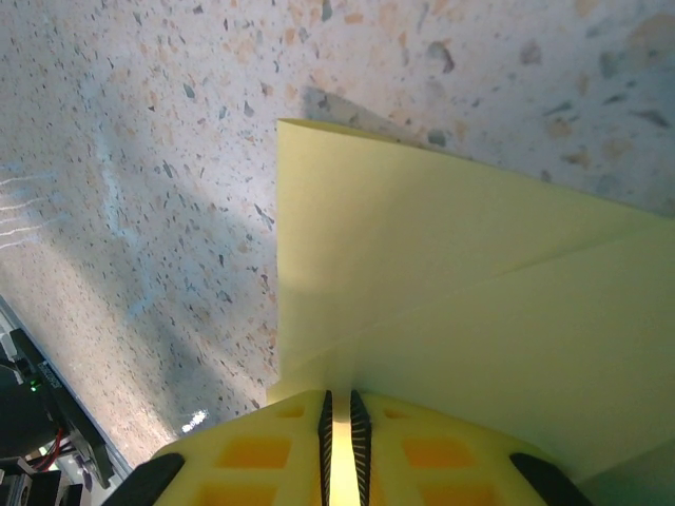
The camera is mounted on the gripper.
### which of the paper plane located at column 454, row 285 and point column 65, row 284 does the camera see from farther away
Probably point column 65, row 284.

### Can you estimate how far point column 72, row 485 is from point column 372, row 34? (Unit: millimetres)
That's roughly 204 millimetres.

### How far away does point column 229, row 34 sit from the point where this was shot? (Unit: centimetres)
The camera is 8 centimetres from point column 229, row 34.

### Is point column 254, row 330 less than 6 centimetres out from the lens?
No

